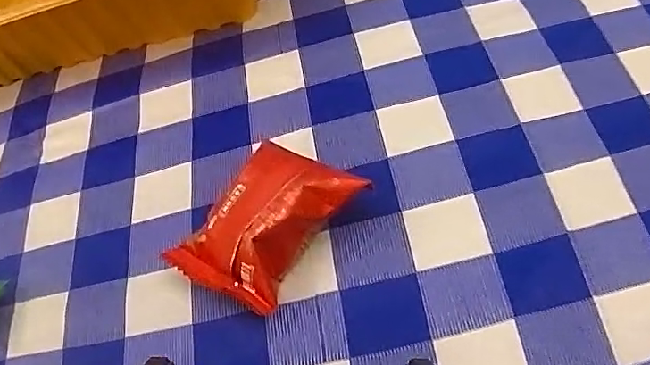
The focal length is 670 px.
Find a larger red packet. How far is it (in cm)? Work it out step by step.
Location: (282, 197)
Edge pixels: (213, 288), (311, 159)
Span in pixels = sqrt((311 - 213)**2 + (288 - 159)**2) = 162 px
Actual span ~ 5.7 cm
Distance = focal length * actual span / span in pixels = 670 * 5.7 / 162 = 23.6 cm
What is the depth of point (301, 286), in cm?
23.8
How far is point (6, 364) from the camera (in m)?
0.25
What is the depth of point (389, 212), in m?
0.25
